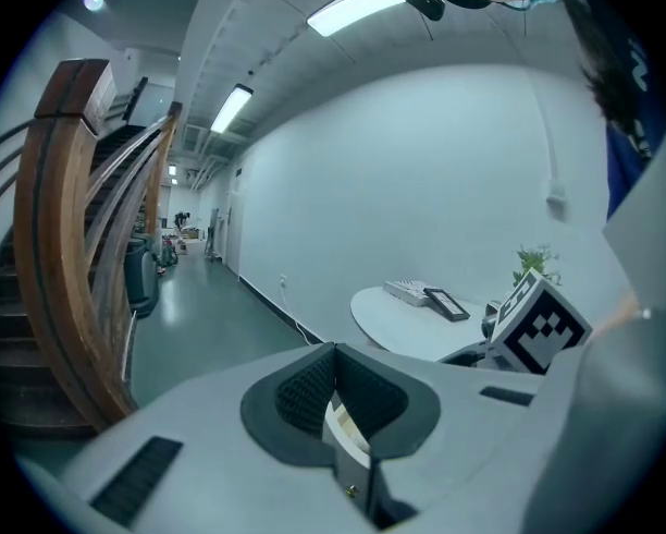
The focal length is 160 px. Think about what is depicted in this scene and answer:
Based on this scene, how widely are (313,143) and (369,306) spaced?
57.39 inches

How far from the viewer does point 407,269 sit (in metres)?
0.824

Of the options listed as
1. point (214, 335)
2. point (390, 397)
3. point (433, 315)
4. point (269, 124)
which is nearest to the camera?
point (390, 397)

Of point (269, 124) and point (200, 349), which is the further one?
point (269, 124)

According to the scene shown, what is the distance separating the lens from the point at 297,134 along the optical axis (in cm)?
139.5

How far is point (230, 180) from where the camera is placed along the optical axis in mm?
2789

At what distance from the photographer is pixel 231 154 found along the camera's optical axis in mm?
2839

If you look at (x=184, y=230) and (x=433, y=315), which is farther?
(x=184, y=230)

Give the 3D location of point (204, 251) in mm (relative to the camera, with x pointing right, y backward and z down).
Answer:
(-3064, -3317, -369)

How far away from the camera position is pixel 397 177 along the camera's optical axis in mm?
822

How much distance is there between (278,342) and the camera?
126.3 centimetres

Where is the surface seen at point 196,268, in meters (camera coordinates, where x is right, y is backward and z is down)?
(-2.417, -2.425, 0.036)

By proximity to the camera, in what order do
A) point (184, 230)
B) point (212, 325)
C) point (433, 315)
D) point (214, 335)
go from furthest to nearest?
point (184, 230) → point (212, 325) → point (214, 335) → point (433, 315)

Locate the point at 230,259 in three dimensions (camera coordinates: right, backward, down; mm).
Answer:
(-1836, -2658, -123)

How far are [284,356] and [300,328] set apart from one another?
4.689 feet

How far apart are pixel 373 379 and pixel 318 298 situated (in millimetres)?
1204

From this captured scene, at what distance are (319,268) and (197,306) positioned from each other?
1.412 metres

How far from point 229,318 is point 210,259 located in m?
2.295

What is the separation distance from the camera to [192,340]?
994 millimetres

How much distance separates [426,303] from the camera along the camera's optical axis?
52.3 centimetres

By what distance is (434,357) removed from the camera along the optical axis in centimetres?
26.8

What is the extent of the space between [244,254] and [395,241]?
2.107m

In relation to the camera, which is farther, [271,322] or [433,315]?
[271,322]
